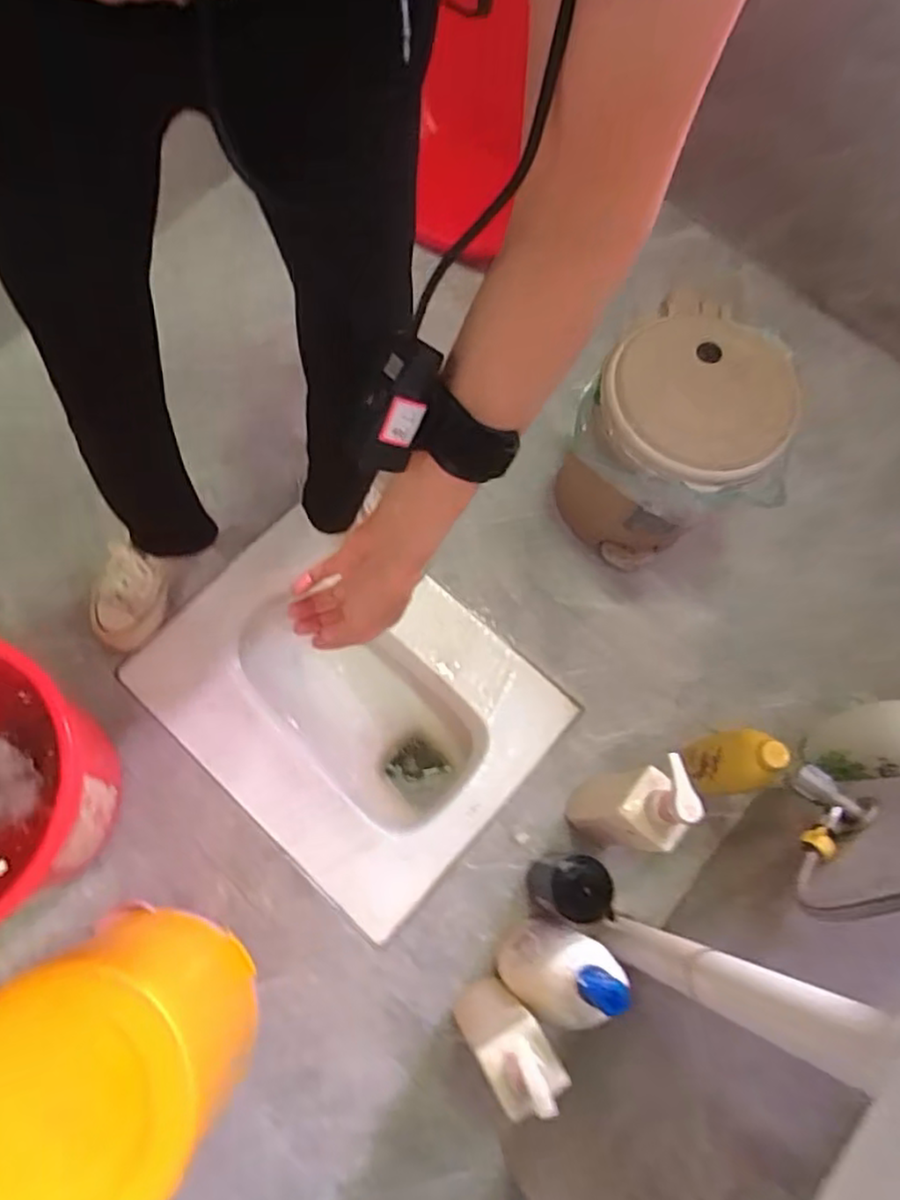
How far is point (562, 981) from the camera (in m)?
0.71
